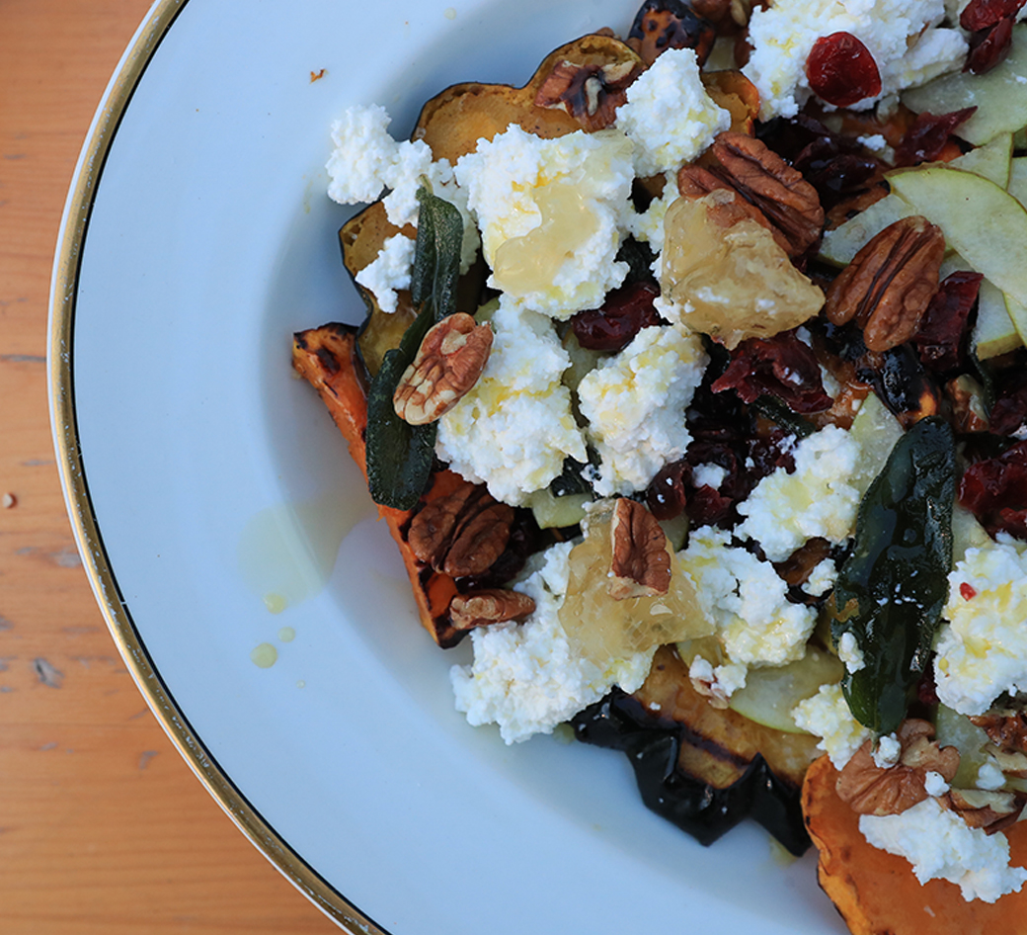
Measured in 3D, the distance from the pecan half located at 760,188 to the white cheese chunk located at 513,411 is seven centimetres.
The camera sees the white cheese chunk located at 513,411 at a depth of twenty-three centimetres.
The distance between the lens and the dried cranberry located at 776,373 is twenty-three centimetres.
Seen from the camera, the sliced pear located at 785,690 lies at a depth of twenty-five centimetres.
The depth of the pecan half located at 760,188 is twenty-three centimetres.
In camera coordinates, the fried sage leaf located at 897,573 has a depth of twenty-three centimetres.
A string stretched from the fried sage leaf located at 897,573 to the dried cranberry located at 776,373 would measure five centimetres.
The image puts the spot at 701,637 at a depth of twenty-four centimetres.
